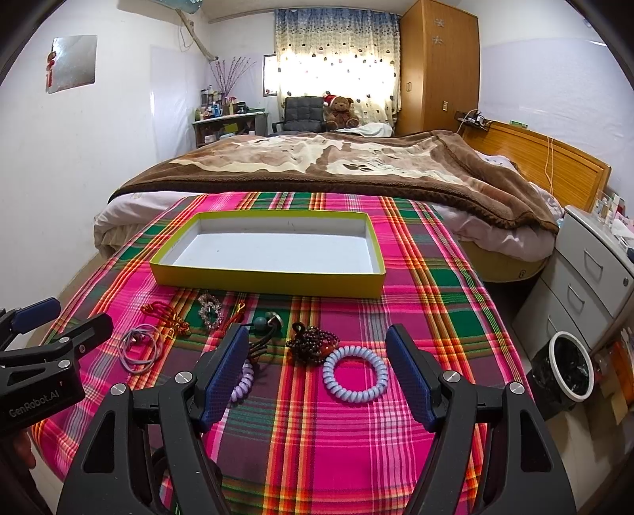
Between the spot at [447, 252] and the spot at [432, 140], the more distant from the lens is the spot at [432, 140].
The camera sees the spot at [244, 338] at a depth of 4 in.
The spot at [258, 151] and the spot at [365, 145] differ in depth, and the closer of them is the spot at [258, 151].
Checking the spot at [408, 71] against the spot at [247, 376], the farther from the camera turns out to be the spot at [408, 71].
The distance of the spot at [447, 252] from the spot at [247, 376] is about 12 in.
